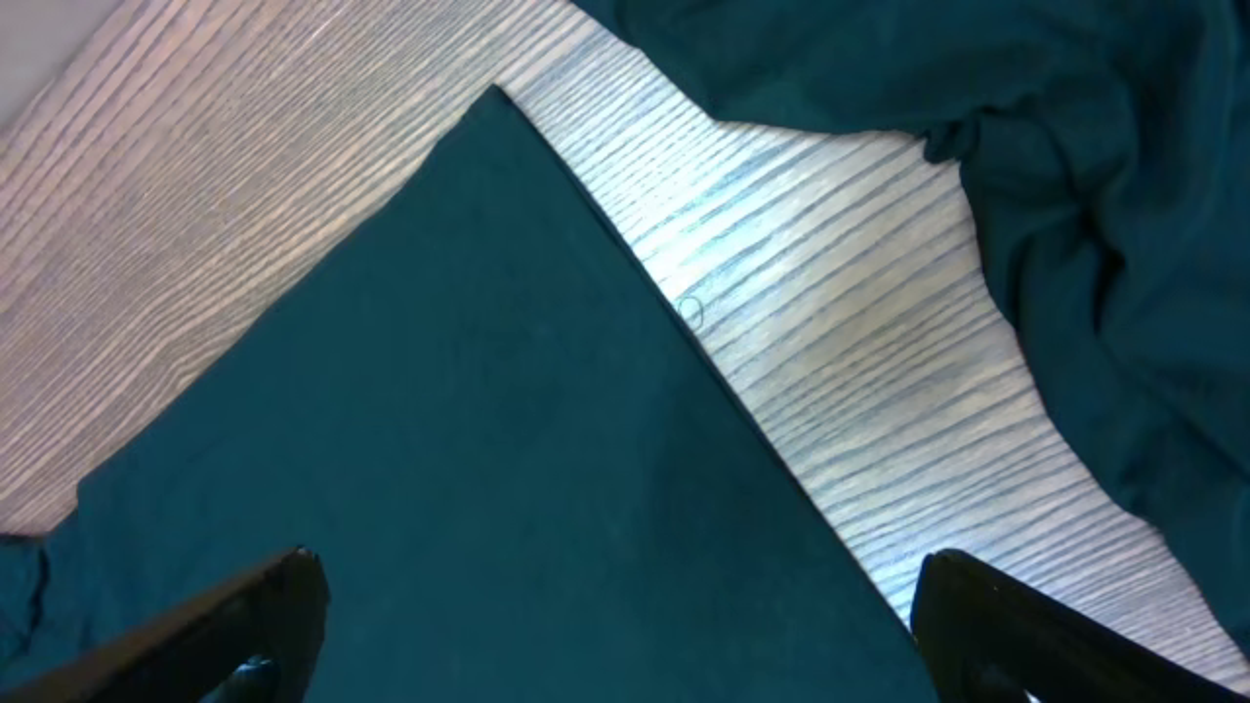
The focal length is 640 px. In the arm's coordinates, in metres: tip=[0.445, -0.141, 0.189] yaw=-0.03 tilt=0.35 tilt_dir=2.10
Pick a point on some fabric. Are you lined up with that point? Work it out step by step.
Fabric: pixel (1079, 96)
Where the gripper would land: (703, 372)
Error right in the picture ≈ 0.129 m
Error up in the picture ≈ 0.106 m
Picture right, in the arm's axes = (cos(yaw), sin(yaw)) = (cos(-0.03), sin(-0.03)) = (1.000, -0.030)
Picture up, in the arm's axes = (-sin(yaw), cos(yaw)) = (0.030, 1.000)
Move = error right × picture right + error up × picture up = 0.129 × (1.000, -0.030) + 0.106 × (0.030, 1.000) = (0.132, 0.102) m
New position = tip + move = (0.445, -0.141) + (0.132, 0.102) = (0.577, -0.039) m
Distance to move = √(0.132² + 0.102²) = 0.167 m
Lined up (within 0.02 m)? 0.167 ≥ 0.02, so no
